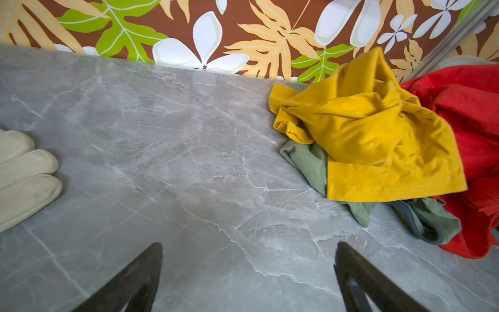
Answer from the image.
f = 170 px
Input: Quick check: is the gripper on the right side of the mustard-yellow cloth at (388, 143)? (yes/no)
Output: No
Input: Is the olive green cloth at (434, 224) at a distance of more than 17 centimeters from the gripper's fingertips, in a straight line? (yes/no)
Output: Yes
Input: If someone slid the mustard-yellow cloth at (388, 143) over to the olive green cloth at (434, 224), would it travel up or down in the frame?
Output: down
